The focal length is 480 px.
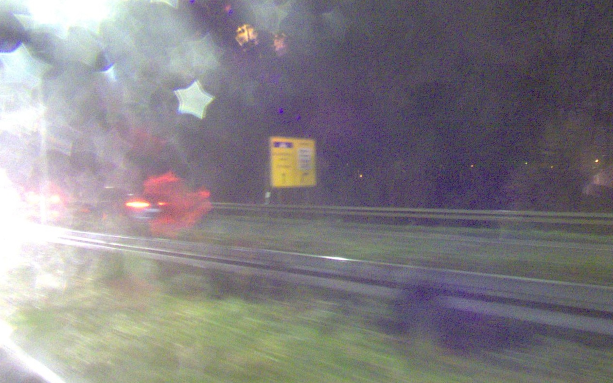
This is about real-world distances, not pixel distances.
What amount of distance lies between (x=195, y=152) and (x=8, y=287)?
54160mm

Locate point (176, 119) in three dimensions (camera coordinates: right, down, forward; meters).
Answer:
(-18.71, -10.19, 71.98)

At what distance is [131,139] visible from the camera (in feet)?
253

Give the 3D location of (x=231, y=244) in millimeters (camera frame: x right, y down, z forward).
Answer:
(-831, 576, 5524)

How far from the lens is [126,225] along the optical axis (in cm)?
818

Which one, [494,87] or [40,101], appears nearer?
[40,101]

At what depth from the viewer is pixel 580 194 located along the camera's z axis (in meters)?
18.6

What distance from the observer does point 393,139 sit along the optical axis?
1379 inches

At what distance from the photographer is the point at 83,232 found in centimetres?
823

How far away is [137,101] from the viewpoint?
76739 mm

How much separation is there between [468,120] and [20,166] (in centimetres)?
5572

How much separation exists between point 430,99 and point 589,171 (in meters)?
16.2

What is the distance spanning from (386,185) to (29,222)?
14.2 meters

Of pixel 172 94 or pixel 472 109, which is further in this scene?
pixel 172 94

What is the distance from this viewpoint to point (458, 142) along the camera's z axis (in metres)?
44.3

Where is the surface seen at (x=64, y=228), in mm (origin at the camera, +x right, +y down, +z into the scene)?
(-4334, 637, 9075)

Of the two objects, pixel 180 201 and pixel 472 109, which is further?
pixel 472 109

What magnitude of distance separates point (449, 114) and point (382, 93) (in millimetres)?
13605

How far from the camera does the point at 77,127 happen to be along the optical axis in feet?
233

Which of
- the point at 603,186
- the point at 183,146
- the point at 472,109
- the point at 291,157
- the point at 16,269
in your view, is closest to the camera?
the point at 16,269

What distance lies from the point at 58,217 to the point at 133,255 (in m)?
3.55

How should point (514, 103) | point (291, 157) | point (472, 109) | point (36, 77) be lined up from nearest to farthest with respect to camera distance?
1. point (36, 77)
2. point (291, 157)
3. point (514, 103)
4. point (472, 109)

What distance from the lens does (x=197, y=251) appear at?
5857mm
